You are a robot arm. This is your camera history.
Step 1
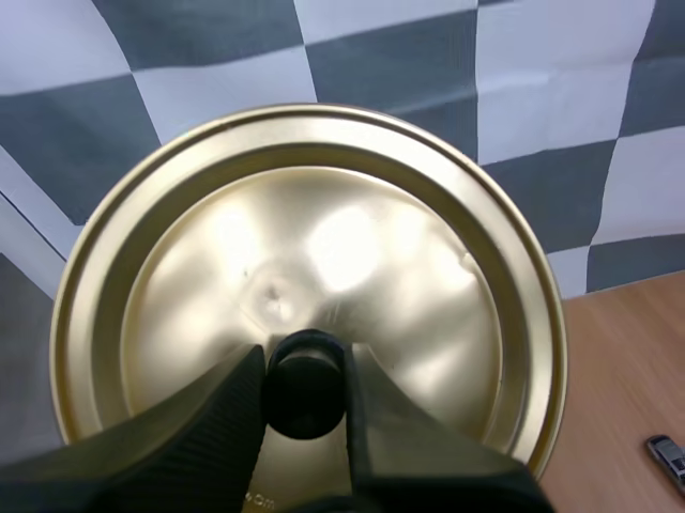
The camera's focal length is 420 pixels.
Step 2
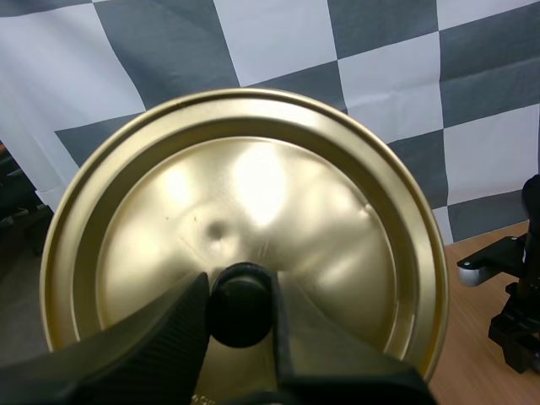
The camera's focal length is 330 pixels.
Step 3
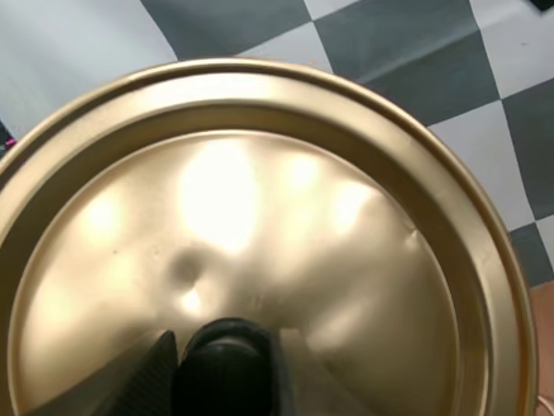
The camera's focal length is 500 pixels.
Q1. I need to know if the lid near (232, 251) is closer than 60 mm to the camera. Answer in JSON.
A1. {"result": false}

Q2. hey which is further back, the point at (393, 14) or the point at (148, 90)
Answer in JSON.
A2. {"result": "point at (393, 14)"}

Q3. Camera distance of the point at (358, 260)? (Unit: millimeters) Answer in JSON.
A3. {"result_mm": 151}

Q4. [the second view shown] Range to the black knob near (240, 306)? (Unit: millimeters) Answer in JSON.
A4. {"result_mm": 115}

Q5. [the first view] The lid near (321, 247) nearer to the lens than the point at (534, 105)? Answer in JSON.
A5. {"result": true}

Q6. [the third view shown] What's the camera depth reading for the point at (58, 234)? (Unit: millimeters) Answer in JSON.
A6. {"result_mm": 154}

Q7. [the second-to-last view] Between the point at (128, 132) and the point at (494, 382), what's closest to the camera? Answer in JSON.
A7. {"result": "point at (128, 132)"}

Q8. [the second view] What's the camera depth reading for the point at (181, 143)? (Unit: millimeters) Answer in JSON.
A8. {"result_mm": 151}

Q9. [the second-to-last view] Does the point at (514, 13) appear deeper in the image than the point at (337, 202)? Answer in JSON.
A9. {"result": true}

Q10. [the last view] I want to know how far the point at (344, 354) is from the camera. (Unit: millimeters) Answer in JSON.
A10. {"result_mm": 146}

